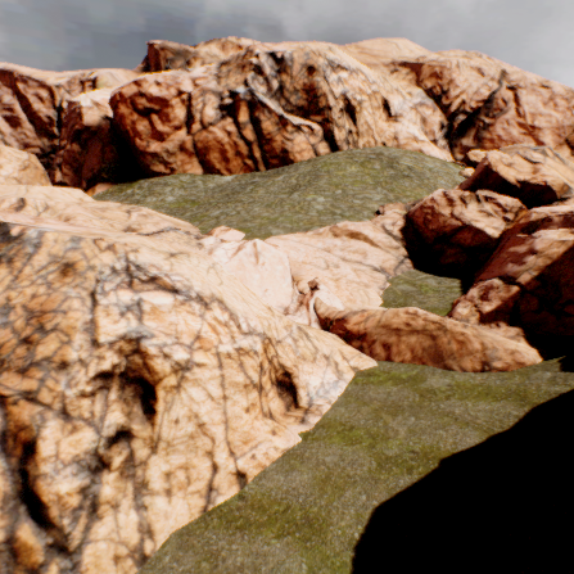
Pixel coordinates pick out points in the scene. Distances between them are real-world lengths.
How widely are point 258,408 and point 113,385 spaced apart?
383cm

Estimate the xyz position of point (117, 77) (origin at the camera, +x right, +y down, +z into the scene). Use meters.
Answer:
(-24.95, -31.13, 63.74)

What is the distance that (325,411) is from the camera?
12.2 meters

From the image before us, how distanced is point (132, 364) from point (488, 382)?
32.5ft

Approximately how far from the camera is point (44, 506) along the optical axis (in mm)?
7761

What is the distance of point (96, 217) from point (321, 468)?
68.9ft

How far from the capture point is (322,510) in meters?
8.80

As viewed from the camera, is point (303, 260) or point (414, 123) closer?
point (303, 260)

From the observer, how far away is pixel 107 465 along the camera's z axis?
8.58 m

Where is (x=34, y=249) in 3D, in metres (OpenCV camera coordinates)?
(-5.87, -0.86, 10.07)

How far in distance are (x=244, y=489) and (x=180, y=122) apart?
46695 mm

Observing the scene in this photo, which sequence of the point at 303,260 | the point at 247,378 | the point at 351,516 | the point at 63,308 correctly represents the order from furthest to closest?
the point at 303,260 > the point at 247,378 > the point at 63,308 > the point at 351,516

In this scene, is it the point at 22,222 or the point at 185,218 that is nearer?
the point at 22,222

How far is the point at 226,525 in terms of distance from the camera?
29.5 feet

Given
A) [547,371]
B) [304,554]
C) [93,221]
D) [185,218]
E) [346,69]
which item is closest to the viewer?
[304,554]

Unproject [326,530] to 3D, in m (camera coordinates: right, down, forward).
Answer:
(0.85, 5.01, 8.29)

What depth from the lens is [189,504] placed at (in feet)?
30.9

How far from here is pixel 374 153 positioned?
152 ft

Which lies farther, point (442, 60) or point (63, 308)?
point (442, 60)

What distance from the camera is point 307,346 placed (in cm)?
1352

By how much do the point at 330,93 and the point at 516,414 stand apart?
46.4m

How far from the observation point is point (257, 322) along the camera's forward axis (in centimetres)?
1173

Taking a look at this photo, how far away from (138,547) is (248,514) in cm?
229
